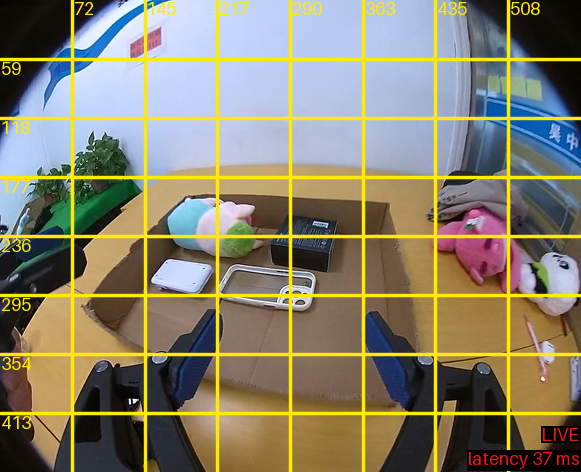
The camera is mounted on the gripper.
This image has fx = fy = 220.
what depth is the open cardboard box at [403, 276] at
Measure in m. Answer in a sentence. The estimated depth of the open cardboard box at [403, 276] from the camera is 0.258 metres.
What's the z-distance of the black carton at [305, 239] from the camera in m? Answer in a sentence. The distance from the camera to the black carton at [305, 239] comes out to 0.371 metres.
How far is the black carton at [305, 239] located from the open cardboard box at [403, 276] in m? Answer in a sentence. The black carton at [305, 239] and the open cardboard box at [403, 276] sit about 0.172 metres from each other.
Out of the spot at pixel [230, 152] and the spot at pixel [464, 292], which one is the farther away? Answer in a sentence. Of the two, the spot at pixel [230, 152] and the spot at pixel [464, 292], the farther is the spot at pixel [230, 152].
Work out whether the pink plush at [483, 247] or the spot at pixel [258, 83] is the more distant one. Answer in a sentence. Checking the pink plush at [483, 247] against the spot at pixel [258, 83], the farther from the camera turns out to be the spot at pixel [258, 83].
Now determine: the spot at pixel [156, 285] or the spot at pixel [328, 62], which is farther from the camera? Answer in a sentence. When the spot at pixel [156, 285] and the spot at pixel [328, 62] are compared by camera distance, the farther is the spot at pixel [328, 62].
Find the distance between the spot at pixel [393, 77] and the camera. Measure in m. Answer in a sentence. The distance from the camera to the spot at pixel [393, 77] comes out to 0.588 metres.
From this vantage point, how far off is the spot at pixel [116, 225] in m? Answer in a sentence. In camera coordinates, the spot at pixel [116, 225] has a depth of 0.571 metres.
